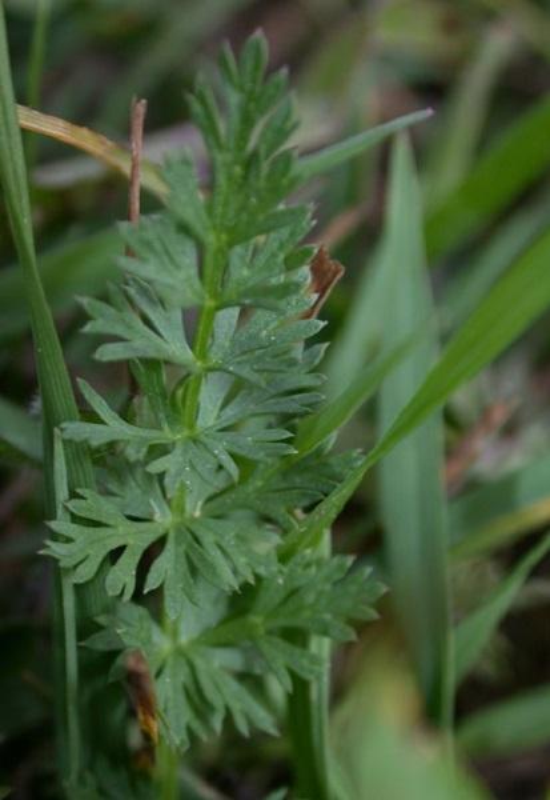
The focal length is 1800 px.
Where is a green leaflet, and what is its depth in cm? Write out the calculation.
Pixel: (217, 431)
Edge pixels: (169, 788), (228, 52)
Size in pixels = √((228 - 169)² + (788 - 52)²) = 738 px
Physical size ≈ 8.1 cm
Depth = focal length × physical size / size in pixels = 1800 × 8.1 / 738 = 19.8 cm
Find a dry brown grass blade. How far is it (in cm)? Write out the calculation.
Pixel: (91, 146)
Edge pixels: (17, 108), (165, 184)
Size in pixels = √((165 - 17)² + (184 - 108)²) = 166 px
Physical size ≈ 2.1 cm
Depth = focal length × physical size / size in pixels = 1800 × 2.1 / 166 = 22.8 cm
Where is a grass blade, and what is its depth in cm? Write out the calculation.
Pixel: (414, 455)
Edge pixels: (398, 143), (434, 719)
Size in pixels = √((434 - 398)² + (719 - 143)²) = 577 px
Physical size ≈ 8.1 cm
Depth = focal length × physical size / size in pixels = 1800 × 8.1 / 577 = 25.3 cm
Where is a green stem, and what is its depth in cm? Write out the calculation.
Pixel: (312, 718)
Edge pixels: (309, 795), (328, 531)
Size in pixels = √((328 - 309)² + (795 - 531)²) = 265 px
Physical size ≈ 3.3 cm
Depth = focal length × physical size / size in pixels = 1800 × 3.3 / 265 = 22.4 cm
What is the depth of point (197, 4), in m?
0.33
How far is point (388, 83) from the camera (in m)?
0.34
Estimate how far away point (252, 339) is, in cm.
19.4
